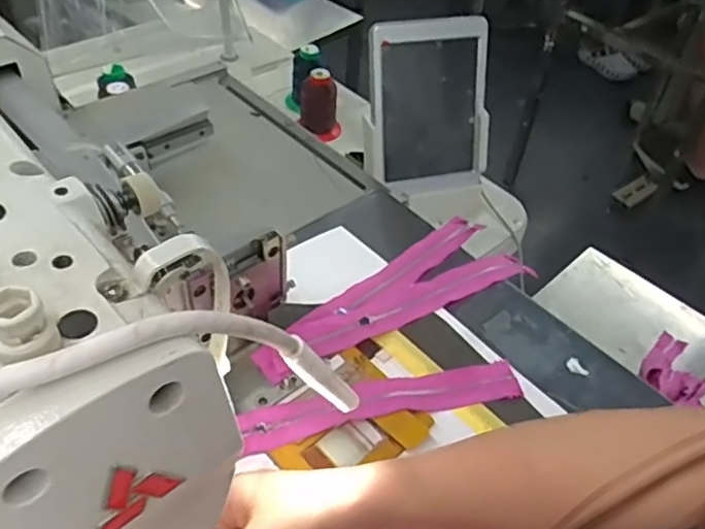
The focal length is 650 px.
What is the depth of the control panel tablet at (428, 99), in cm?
80.2
